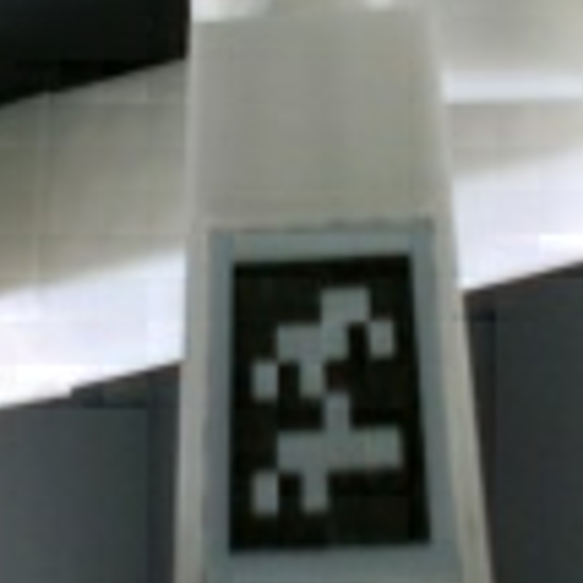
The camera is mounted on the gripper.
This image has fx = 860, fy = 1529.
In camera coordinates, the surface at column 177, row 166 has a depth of 17 cm.
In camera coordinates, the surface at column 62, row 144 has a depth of 18 cm.
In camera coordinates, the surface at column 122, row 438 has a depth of 25 cm.
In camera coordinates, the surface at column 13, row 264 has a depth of 17 cm.
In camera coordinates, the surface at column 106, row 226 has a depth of 17 cm.
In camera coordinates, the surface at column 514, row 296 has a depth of 24 cm.
